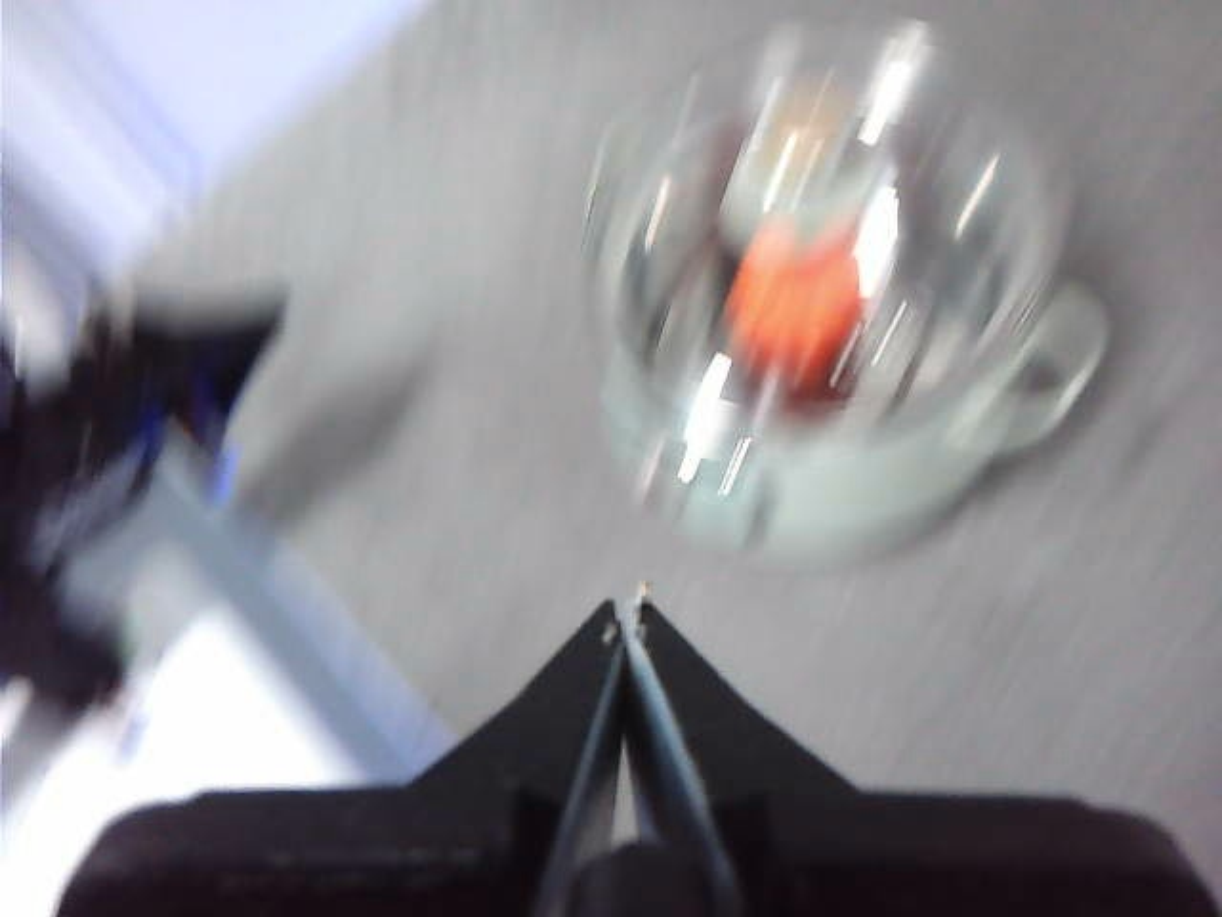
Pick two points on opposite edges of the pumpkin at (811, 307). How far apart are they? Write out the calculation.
Actual span ≈ 7.8 cm
Endpoints: (734, 279), (858, 324)
Span in the image = √((858 - 734)² + (324 - 279)²) = 132 px
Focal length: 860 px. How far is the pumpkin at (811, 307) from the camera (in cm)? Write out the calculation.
Distance = focal length · actual span / span in the image = 860 · 7.8 / 132 = 50.8 cm
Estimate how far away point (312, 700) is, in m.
0.544
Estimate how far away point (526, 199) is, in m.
0.723
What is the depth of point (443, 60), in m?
0.831
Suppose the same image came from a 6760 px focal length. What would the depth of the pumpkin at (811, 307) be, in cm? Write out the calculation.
Distance = focal length · actual span / span in the image = 6760 · 7.8 / 132 = 399.5 cm
